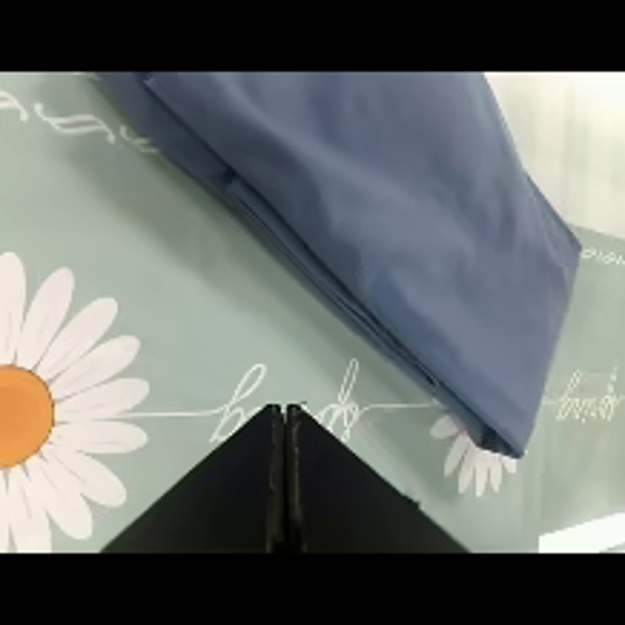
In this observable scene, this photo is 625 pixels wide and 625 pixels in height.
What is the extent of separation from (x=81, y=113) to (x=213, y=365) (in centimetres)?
11.9

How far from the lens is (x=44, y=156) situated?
0.26 m

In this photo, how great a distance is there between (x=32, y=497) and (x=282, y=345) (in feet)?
0.44

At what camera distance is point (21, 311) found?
252mm

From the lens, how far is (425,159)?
402 mm

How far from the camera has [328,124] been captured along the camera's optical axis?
35.1 centimetres

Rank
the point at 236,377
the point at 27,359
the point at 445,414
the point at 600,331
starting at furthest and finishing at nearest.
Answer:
1. the point at 600,331
2. the point at 445,414
3. the point at 236,377
4. the point at 27,359

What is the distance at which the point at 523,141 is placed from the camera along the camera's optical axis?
475mm

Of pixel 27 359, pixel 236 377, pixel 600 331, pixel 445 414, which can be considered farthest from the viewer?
pixel 600 331

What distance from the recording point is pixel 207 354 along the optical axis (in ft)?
1.01

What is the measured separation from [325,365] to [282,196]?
0.293ft

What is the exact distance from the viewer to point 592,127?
1.765ft

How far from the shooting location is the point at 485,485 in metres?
0.46

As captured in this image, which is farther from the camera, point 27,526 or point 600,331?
point 600,331

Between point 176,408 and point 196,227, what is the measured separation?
8.0 centimetres

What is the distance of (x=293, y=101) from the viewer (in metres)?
0.34

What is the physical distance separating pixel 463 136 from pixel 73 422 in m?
0.28

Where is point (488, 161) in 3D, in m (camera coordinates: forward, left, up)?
(0.437, -0.111, 0.095)

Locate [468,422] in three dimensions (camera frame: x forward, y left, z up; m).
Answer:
(0.440, -0.099, -0.070)

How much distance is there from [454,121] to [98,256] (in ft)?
0.78

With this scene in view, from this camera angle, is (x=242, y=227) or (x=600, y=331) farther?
(x=600, y=331)

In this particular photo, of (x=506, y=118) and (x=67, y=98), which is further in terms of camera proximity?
(x=506, y=118)

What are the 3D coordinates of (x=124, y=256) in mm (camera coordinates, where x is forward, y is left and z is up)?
(280, 77, 23)
